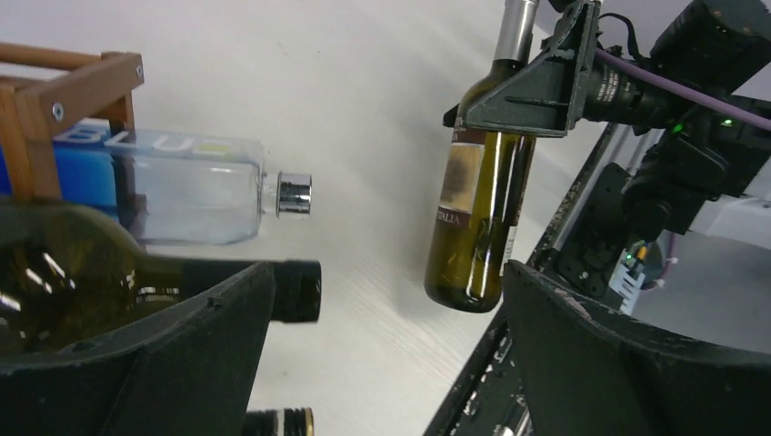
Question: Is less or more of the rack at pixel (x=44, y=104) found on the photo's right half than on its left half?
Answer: Less

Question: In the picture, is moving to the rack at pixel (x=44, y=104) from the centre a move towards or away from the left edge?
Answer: Towards

